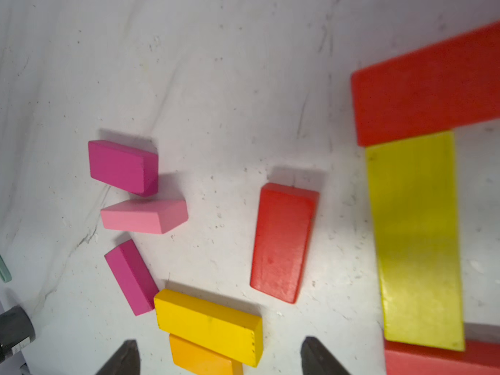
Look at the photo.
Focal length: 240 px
- L/R of the long yellow bar @ (416,240) w.r.t. gripper: right
- the long yellow bar @ (416,240) forward offset from the fingertips along the tool axis (metres): 0.027
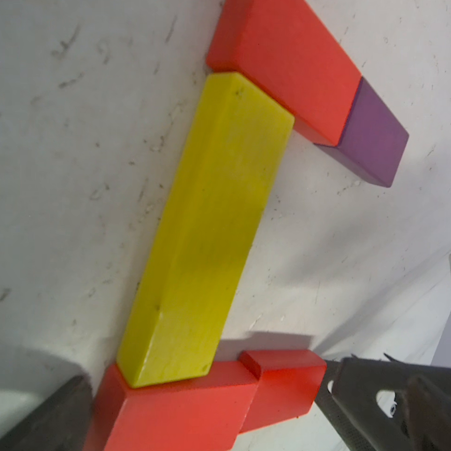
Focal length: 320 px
- L/R of the long yellow block @ (214,222) w.r.t. gripper: left
- the long yellow block @ (214,222) forward offset from the fingertips along the tool axis (metres): 0.021
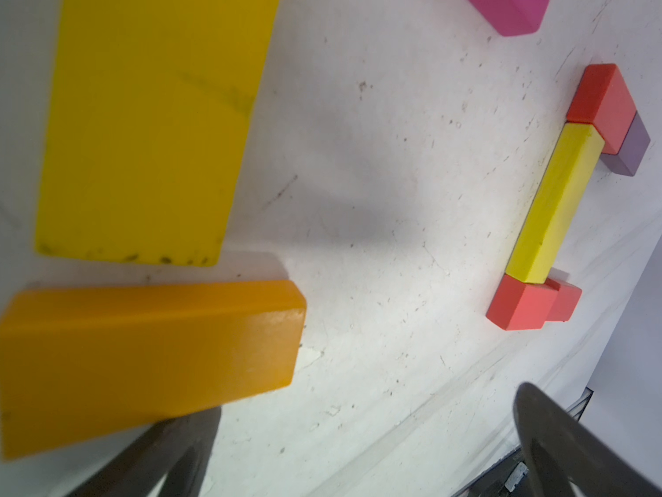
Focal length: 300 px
- L/R of the long yellow block @ (156,108) w.r.t. gripper: left
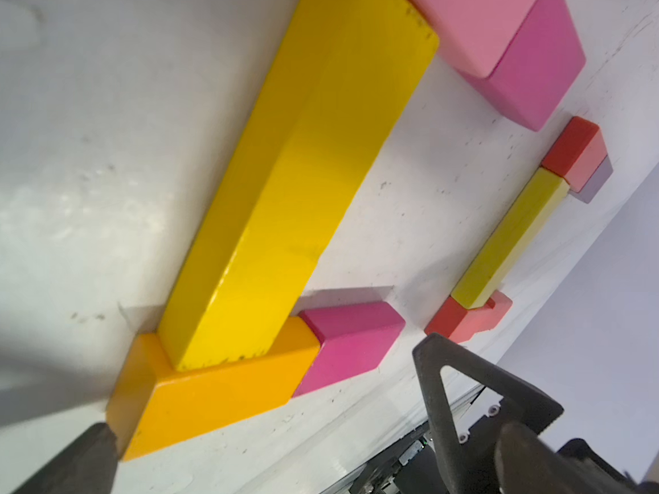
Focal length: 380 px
- L/R of the orange block @ (223,394) w.r.t. gripper: left
